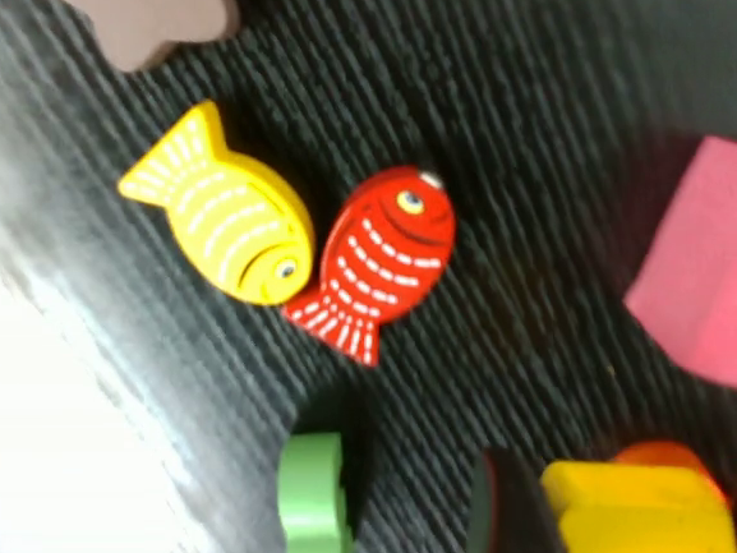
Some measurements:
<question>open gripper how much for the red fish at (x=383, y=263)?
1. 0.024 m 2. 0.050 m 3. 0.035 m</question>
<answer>1</answer>
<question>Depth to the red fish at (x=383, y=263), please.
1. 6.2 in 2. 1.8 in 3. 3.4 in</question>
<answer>1</answer>
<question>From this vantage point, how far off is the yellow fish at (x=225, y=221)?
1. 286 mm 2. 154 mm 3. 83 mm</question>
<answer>2</answer>
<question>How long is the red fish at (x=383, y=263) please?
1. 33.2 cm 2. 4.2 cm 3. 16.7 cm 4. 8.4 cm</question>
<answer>2</answer>
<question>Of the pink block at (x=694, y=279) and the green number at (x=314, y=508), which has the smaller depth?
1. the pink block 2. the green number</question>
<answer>1</answer>
